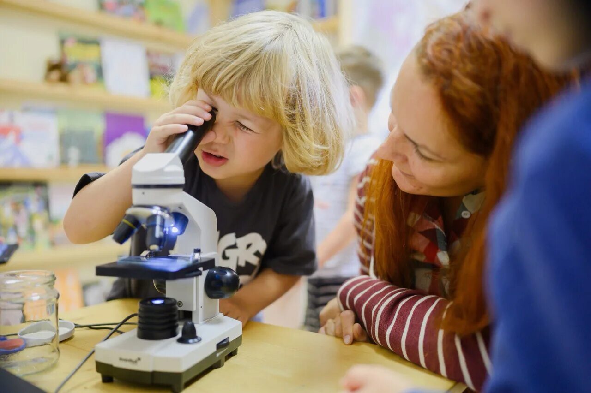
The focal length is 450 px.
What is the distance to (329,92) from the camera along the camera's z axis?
1105 millimetres

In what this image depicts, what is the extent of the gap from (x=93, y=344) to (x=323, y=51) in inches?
32.1

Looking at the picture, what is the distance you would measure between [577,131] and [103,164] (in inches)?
89.9

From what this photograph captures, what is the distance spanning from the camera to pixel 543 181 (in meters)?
0.36

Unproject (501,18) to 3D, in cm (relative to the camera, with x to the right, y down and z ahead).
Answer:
(22, -19, 49)

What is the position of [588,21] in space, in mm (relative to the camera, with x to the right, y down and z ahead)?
(270, -161, 415)

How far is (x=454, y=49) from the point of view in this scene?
639 mm

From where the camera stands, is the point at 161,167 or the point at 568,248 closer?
the point at 568,248

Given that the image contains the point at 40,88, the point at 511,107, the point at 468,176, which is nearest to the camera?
the point at 511,107

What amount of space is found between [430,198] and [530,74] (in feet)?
1.18

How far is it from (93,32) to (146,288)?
168 centimetres

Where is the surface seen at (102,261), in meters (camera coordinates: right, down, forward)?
(-0.99, 0.33, 2.32)

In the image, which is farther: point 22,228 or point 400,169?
point 22,228

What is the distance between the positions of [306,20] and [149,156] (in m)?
0.68

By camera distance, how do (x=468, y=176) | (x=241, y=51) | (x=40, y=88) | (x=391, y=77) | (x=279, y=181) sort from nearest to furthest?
(x=468, y=176)
(x=241, y=51)
(x=279, y=181)
(x=40, y=88)
(x=391, y=77)

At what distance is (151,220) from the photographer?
64cm

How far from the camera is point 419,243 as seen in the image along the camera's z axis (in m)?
0.90

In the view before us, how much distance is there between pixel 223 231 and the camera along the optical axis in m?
1.14

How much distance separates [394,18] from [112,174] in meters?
2.05

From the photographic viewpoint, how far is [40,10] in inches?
80.0

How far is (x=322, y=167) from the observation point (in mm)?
1138

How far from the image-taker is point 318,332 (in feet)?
3.10

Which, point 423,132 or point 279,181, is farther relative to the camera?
point 279,181
